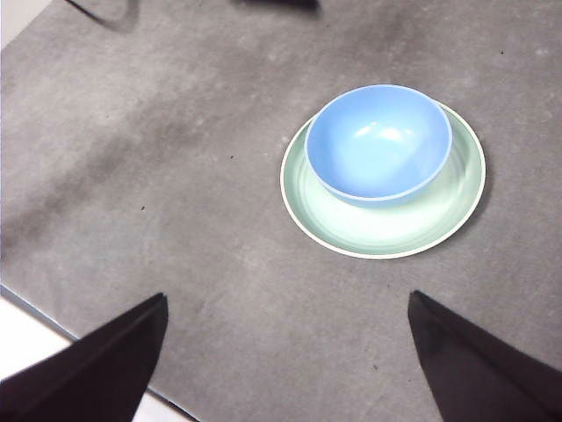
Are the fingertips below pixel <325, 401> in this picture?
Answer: No
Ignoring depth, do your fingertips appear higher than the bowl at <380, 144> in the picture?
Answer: No
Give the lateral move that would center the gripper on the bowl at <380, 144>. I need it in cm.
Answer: Right 10.3 centimeters
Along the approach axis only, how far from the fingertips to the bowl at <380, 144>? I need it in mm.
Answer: 332 millimeters
